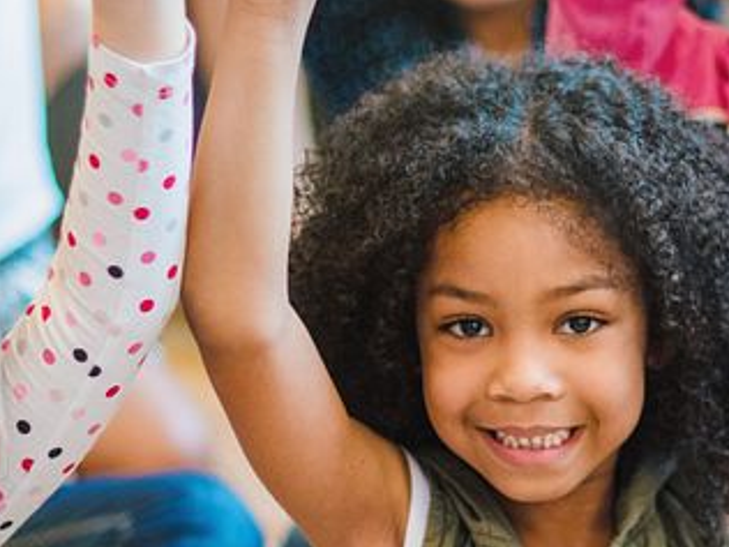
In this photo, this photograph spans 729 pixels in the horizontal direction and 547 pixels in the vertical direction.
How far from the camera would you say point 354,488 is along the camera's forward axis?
1.06m

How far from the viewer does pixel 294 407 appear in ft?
3.35

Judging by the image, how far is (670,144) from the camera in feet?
3.63

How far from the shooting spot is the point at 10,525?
1079 mm

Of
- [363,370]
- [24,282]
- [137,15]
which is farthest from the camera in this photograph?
[24,282]

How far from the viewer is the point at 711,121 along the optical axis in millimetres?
1207

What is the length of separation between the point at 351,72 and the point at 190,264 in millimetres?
786

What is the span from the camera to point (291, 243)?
116 centimetres

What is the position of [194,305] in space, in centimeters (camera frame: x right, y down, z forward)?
(-8, 2, 100)

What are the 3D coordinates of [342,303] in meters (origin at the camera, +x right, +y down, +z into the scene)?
(-0.01, 0.02, 1.12)

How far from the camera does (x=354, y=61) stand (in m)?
1.77

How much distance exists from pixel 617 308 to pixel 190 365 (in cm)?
134

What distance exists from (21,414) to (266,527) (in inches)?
40.3

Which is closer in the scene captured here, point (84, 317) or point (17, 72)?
point (84, 317)

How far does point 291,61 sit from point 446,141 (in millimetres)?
120

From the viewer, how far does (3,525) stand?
3.53 ft

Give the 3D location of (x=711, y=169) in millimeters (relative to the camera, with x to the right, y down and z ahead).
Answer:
(180, -54, 1125)

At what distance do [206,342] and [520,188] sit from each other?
0.18 meters

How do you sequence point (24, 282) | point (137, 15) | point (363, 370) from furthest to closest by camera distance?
point (24, 282)
point (363, 370)
point (137, 15)

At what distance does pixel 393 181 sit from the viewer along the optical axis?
1.09 meters

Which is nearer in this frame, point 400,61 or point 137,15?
point 137,15

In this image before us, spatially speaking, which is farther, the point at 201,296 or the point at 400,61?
the point at 400,61

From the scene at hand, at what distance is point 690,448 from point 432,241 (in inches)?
7.0
